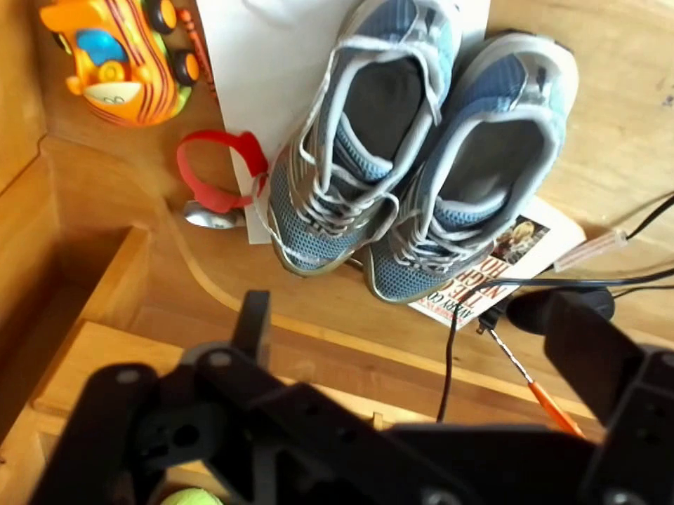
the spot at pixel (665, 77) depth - 399 millimeters
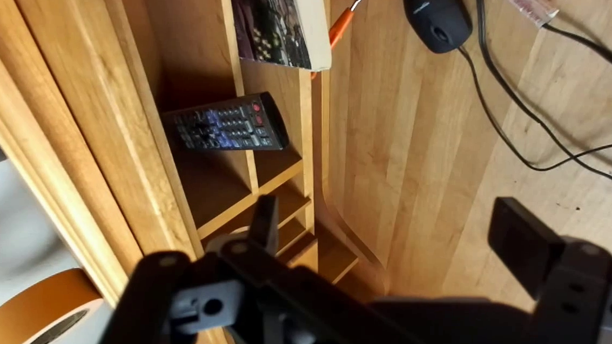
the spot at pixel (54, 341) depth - 495 millimeters
